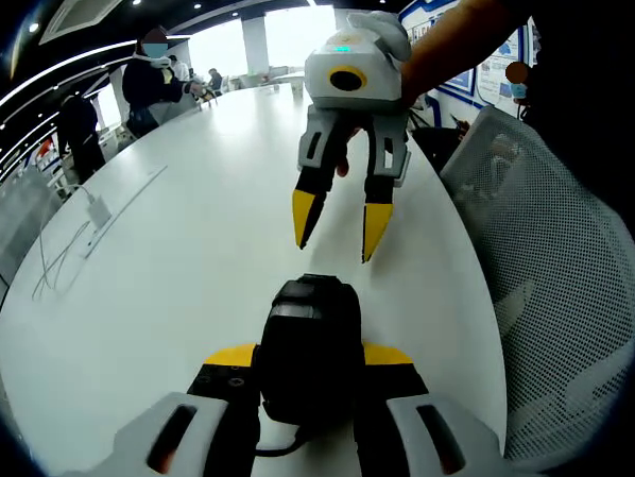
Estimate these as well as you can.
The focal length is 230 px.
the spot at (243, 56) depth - 3883 mm.
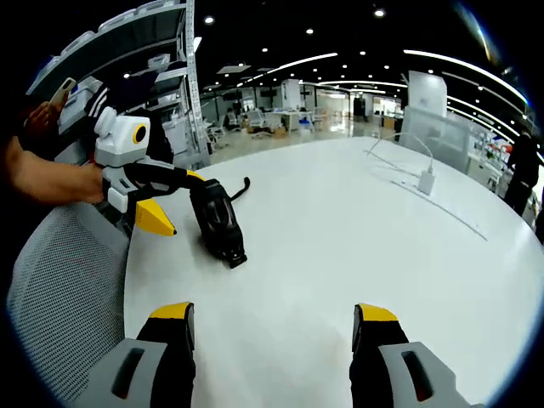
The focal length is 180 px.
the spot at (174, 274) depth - 202 mm.
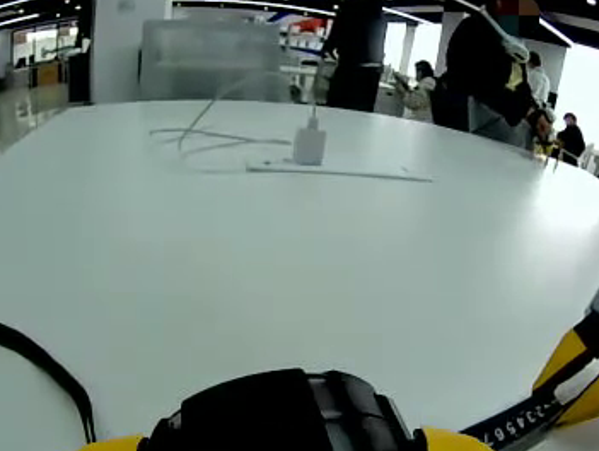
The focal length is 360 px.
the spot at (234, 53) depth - 1028 mm.
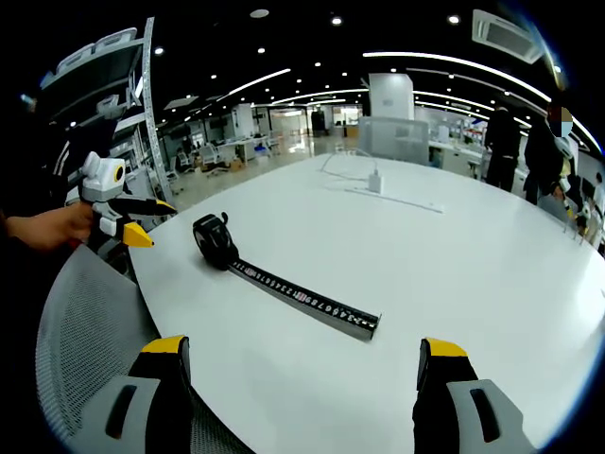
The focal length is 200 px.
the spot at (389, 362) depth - 172 mm.
